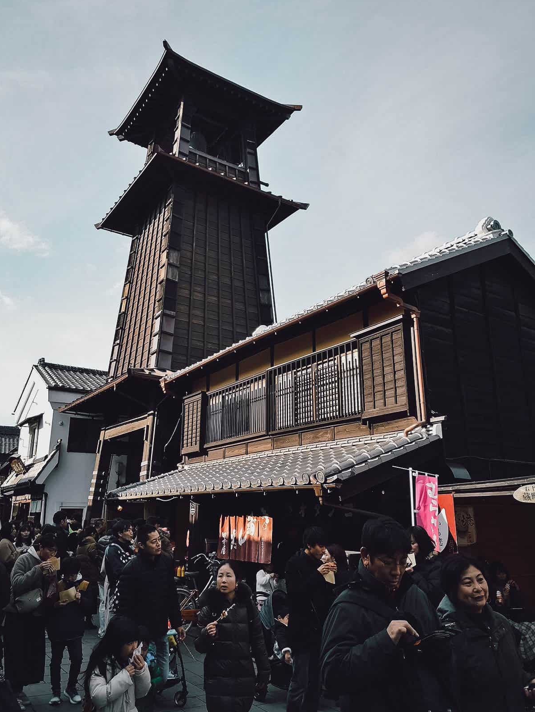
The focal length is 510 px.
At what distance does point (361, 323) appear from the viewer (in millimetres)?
11228

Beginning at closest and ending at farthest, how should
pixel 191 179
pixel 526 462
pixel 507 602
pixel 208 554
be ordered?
pixel 507 602, pixel 526 462, pixel 208 554, pixel 191 179

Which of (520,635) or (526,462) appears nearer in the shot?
(520,635)

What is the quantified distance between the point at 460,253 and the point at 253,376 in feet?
19.8

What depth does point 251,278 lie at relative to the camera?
24827 mm

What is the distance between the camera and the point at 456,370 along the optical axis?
10.7 m

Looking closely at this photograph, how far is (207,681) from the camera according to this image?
180 inches

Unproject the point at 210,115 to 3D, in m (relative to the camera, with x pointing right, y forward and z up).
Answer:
(-2.99, 26.83, 12.61)

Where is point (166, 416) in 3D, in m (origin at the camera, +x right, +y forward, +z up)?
(-3.68, 18.62, -2.22)

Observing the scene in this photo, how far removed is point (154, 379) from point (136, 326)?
21.1ft

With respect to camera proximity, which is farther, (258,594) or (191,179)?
(191,179)

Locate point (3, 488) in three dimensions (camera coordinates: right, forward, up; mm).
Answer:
(-14196, 27581, -7163)

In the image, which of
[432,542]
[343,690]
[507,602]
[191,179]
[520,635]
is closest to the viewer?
[343,690]

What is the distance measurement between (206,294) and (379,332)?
13.7 m

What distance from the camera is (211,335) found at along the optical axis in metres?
22.5

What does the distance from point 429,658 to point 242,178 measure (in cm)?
2536

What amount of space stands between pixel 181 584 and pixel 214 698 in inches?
338

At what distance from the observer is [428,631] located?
2860 mm

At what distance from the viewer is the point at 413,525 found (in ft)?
21.3

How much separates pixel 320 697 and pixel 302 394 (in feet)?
21.1

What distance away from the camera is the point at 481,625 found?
3.25 metres

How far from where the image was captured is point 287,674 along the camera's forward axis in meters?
7.15

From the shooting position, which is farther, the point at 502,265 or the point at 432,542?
the point at 502,265
